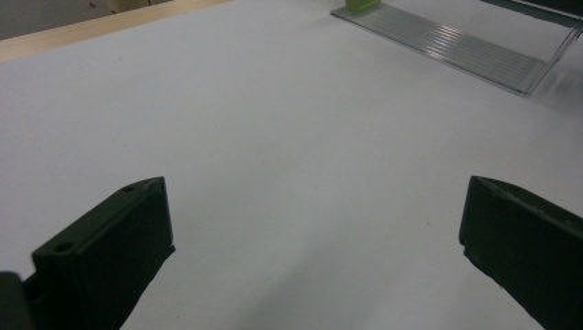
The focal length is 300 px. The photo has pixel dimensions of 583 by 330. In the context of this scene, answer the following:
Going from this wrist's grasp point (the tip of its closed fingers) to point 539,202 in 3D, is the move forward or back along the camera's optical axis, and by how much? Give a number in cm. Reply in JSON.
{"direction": "back", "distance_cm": 4.0}

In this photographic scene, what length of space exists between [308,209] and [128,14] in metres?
0.383

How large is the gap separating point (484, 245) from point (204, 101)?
0.225 m

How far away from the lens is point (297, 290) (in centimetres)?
15.3

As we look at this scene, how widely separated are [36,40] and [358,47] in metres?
0.362

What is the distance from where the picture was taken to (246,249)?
0.166 m

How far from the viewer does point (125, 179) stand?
0.626 feet

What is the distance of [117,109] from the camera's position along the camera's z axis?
0.236 meters

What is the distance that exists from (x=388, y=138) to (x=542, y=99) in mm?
190

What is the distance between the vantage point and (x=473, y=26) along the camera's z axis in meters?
0.402

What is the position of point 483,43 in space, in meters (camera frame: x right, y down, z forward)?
(0.241, -0.151, 0.368)

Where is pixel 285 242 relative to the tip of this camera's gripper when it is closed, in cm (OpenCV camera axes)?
(-1.3, 3.8, 5.8)

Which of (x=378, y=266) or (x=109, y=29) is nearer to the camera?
(x=378, y=266)

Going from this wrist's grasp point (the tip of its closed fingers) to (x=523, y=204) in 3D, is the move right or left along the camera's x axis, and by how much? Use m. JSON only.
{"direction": "right", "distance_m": 0.045}

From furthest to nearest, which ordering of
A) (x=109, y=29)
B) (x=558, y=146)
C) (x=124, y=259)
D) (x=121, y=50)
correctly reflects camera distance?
(x=109, y=29)
(x=121, y=50)
(x=558, y=146)
(x=124, y=259)

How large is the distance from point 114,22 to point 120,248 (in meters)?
0.408

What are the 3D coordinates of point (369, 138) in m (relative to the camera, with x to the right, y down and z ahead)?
(0.063, -0.021, 0.238)

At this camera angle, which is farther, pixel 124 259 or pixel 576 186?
pixel 576 186

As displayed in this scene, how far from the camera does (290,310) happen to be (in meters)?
0.146

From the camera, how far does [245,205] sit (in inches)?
7.28

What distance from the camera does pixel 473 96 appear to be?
0.956 ft

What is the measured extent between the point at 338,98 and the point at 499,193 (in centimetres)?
20.5

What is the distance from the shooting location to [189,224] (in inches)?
6.81

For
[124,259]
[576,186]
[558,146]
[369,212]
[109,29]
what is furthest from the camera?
[109,29]

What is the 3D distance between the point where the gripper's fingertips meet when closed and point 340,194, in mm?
89

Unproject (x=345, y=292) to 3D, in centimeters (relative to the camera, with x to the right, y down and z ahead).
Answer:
(2.9, 6.6, 15.4)

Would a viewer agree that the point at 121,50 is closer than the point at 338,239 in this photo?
No
